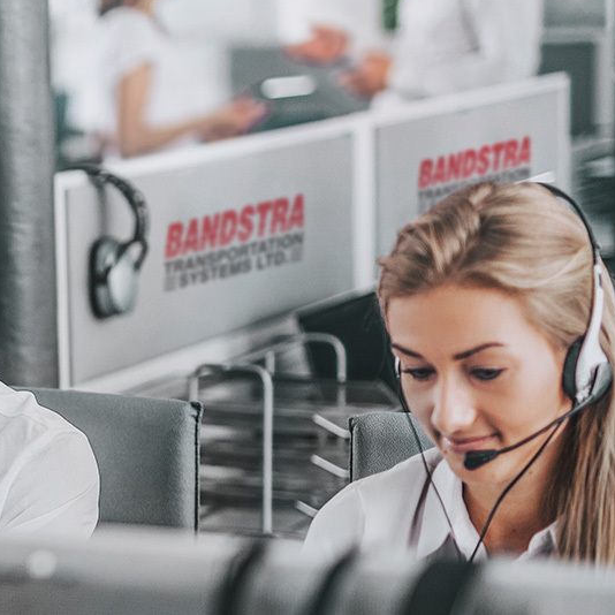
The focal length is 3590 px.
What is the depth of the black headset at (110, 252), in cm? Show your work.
Opposite edges: (97, 166), (112, 317)
Actual span ≈ 21.6 cm
Apparent span = √((112 - 97)² + (317 - 166)²) = 152 px
Distance = focal length × actual span / apparent span = 3590 × 21.6 / 152 = 510.2 cm
